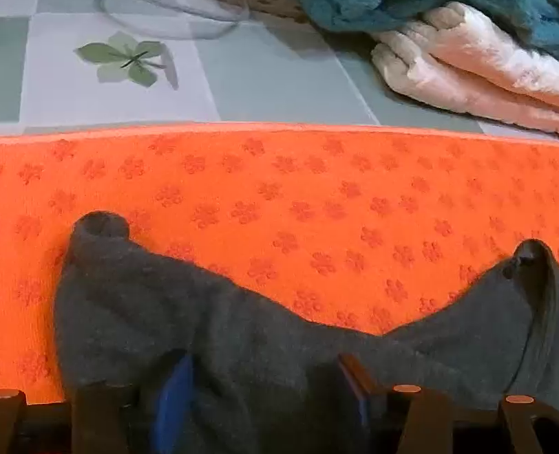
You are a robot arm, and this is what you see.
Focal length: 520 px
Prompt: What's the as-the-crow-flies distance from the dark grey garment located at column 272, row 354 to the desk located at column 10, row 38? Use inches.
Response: 9.3 in

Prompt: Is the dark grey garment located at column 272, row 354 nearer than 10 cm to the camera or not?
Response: nope

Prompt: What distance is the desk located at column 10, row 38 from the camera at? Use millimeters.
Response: 256 mm

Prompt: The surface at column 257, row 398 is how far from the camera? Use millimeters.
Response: 146 mm

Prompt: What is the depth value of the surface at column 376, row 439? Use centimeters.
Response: 10.0 cm

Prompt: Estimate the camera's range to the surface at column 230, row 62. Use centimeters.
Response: 29.8 cm

